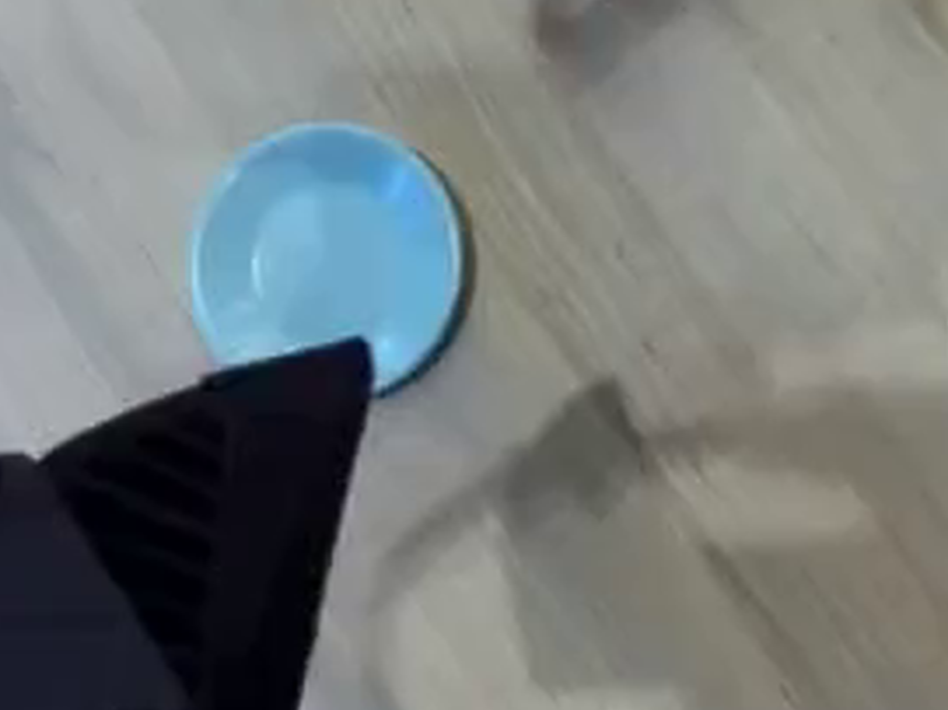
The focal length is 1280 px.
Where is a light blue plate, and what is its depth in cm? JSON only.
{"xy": [327, 246], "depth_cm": 36.5}
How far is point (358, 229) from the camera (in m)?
0.364
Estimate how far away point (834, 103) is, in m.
0.355
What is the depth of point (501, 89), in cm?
36.6
